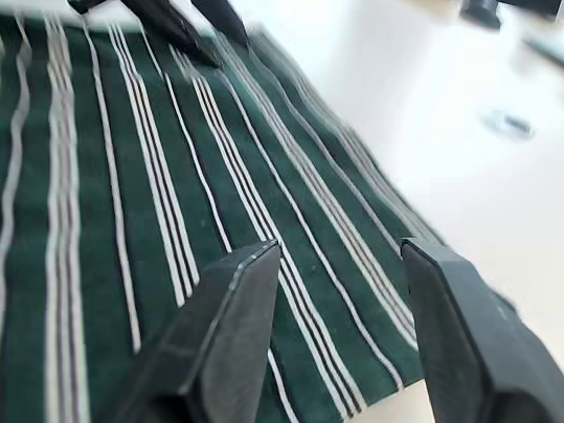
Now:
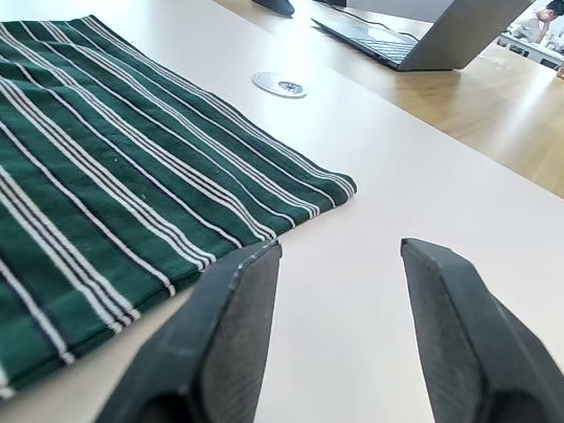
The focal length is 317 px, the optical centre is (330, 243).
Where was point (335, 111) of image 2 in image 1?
out of view
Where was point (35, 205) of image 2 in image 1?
[291, 257]
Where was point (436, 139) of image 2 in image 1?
out of view
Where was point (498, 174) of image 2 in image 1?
out of view
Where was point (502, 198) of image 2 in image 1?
out of view
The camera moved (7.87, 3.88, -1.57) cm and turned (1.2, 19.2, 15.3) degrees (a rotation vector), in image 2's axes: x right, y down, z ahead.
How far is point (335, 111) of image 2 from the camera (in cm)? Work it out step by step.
Same point in image 1: out of view, so can't triangulate
Estimated depth ≈ 34.6 cm
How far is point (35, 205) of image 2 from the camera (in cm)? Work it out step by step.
Same point in image 1: (291, 257)
Lens distortion: small
With the camera's turn undone = (291, 257) rotated by (-1.2, -19.2, -15.3) degrees = (182, 291)
Shift in x = 182 − 35 = 147 px
Pixels from centre = 182 − 330 = -148 px
Depth = (focal length × move right − pixels from centre × move ahead) / shift = (317 × 7.87 − (-148) × (-1.57)) / 147 = (2494.79 − 232.36) / 147 = 2262.43 / 147 = 15.4 cm
